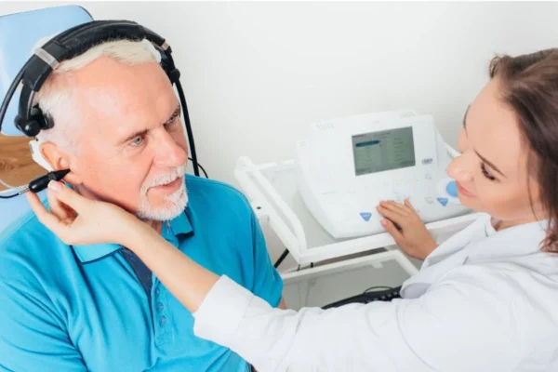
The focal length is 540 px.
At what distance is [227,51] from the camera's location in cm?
154

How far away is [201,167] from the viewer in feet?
5.42

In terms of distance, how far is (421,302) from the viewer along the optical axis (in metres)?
0.84

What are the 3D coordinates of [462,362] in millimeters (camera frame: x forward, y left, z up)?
(804, -276, -264)

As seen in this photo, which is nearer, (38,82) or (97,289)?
(38,82)

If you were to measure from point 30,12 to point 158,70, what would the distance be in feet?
1.25

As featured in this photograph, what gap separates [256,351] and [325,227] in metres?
0.49

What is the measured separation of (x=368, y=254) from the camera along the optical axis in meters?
1.82

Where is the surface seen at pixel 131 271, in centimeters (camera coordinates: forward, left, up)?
(97, 27, -15)

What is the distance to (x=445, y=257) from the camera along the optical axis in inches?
44.1

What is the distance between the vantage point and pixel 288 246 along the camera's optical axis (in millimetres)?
1236

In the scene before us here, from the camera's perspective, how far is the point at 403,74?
5.80 feet

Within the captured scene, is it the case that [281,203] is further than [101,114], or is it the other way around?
[281,203]

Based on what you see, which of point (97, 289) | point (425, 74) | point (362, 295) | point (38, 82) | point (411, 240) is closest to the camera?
point (38, 82)

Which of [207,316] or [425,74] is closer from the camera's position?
[207,316]

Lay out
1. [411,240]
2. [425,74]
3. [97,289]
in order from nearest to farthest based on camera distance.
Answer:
1. [97,289]
2. [411,240]
3. [425,74]

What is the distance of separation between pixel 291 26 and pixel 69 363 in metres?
1.09

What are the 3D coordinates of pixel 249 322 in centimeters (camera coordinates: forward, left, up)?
(87, 5, -22)

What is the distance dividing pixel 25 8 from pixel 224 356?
959mm

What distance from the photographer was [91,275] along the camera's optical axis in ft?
3.08

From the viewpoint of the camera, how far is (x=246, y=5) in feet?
4.94

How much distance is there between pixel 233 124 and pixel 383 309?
943 millimetres

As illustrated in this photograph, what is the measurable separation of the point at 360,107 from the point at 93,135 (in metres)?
1.08
